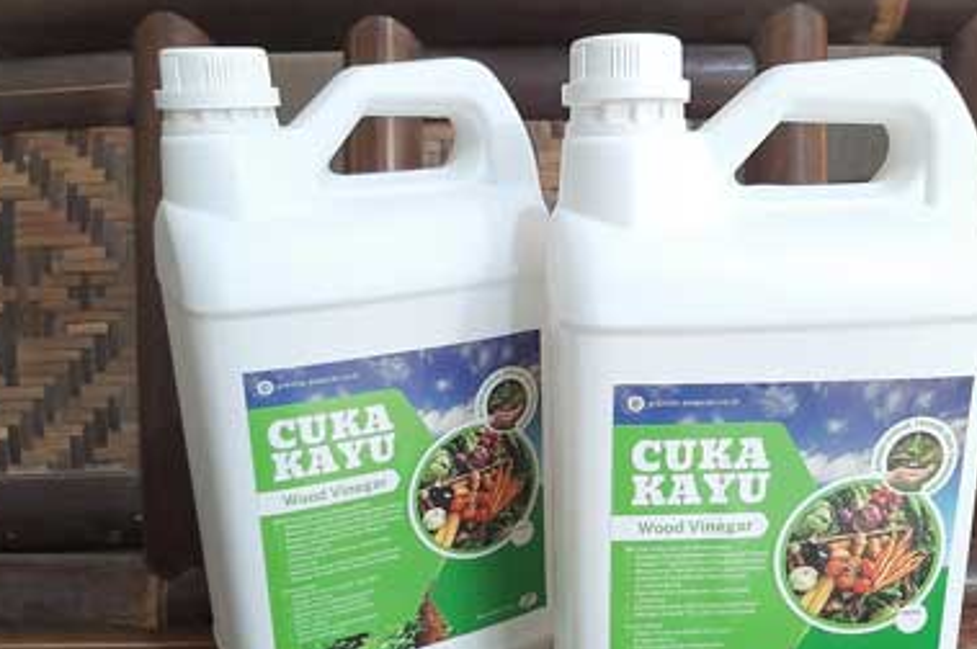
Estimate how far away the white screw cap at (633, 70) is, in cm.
37.4
